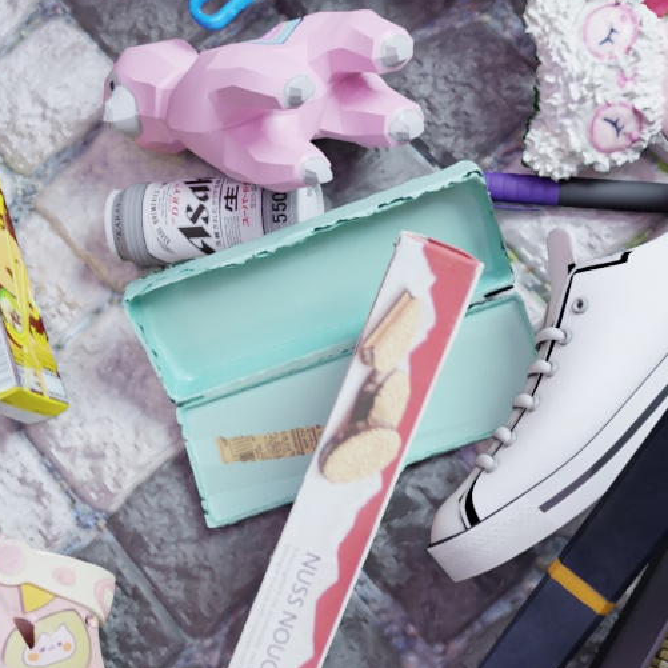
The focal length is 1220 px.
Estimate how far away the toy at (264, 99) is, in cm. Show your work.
Opposite edges: (103, 111), (413, 54)
True size ≈ 15.9 cm
Apparent size = √((413 - 103)² + (111 - 54)²) = 315 px
Depth = focal length · true size / apparent size = 1220 · 15.9 / 315 = 61.6 cm
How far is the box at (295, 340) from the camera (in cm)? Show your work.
Opposite edges: (169, 398), (513, 275)
True size ≈ 18.1 cm
Apparent size = √((513 - 169)² + (398 - 275)²) = 365 px
Depth = focal length · true size / apparent size = 1220 · 18.1 / 365 = 60.5 cm
